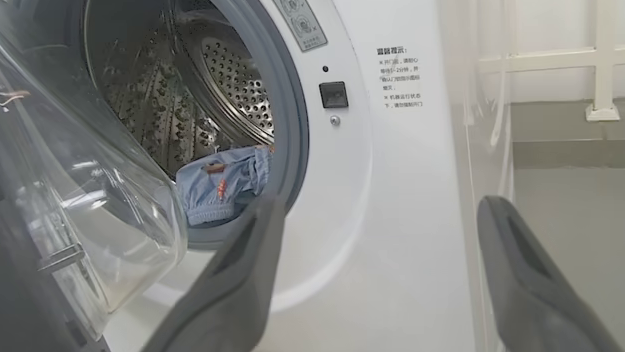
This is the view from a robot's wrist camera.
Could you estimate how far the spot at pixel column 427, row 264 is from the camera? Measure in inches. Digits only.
16.7
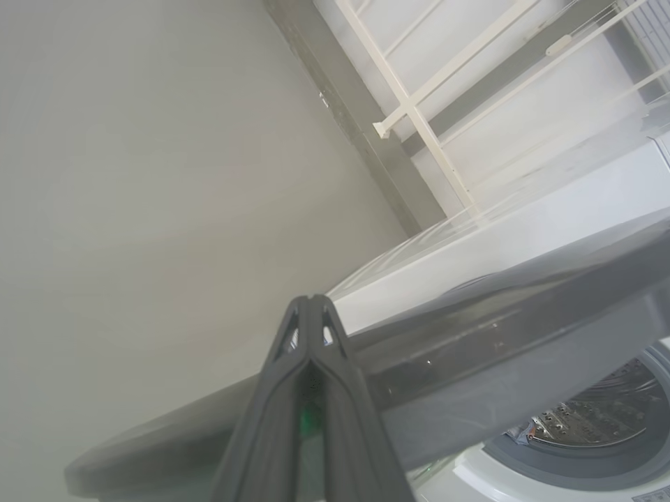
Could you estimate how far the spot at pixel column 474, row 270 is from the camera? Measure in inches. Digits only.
18.4
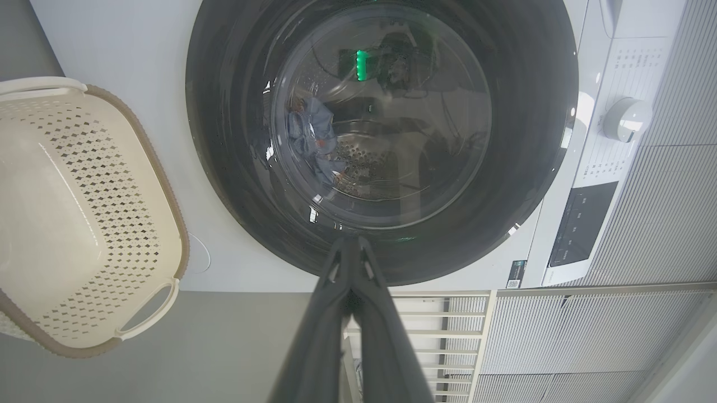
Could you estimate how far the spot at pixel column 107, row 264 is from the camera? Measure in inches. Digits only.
17.0
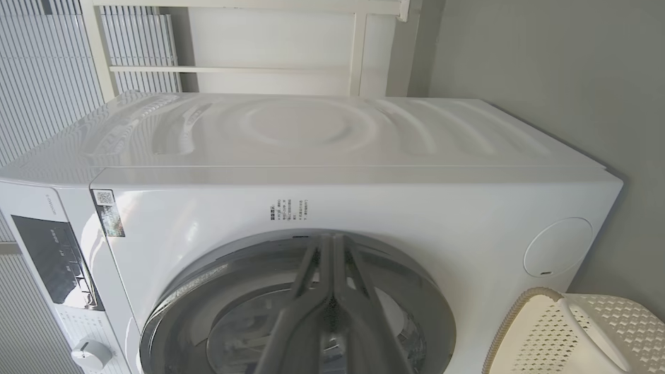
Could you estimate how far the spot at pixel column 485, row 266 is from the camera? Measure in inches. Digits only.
20.4
